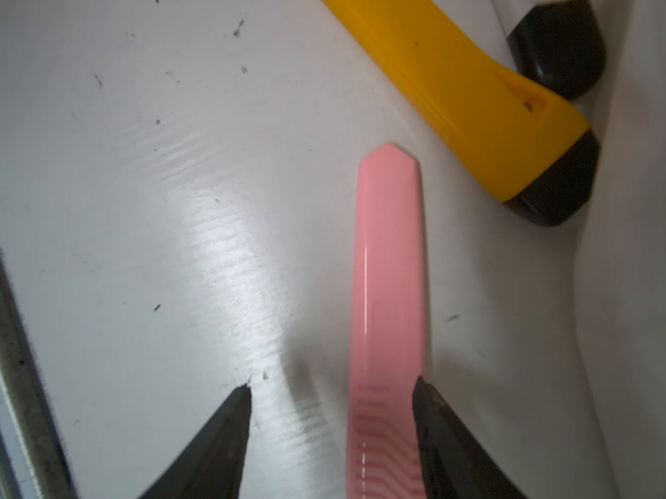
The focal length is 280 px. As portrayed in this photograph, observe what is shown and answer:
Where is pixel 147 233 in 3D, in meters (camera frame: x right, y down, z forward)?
(-0.082, -0.007, 0.121)

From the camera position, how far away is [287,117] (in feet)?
0.384

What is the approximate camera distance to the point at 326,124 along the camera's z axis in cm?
11.6

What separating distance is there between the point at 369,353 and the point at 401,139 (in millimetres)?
81

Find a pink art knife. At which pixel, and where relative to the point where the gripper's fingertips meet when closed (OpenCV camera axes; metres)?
(391, 259), offset (0.024, -0.046, 0.014)

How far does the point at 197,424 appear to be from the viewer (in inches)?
4.80

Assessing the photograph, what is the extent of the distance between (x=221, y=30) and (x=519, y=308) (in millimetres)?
166

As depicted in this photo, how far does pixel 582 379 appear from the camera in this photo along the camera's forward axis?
11.6 centimetres

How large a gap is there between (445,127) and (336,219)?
0.051 metres

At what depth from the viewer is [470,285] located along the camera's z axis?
0.116 m

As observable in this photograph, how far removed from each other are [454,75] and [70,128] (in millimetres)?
162

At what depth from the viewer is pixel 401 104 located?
0.376ft

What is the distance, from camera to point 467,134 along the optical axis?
0.100m

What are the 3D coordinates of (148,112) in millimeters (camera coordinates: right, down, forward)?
(-81, -56, 120)

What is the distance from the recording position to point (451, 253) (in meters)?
0.116

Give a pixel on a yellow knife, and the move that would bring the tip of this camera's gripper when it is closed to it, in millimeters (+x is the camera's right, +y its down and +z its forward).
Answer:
(462, 85), offset (47, -103, 3)
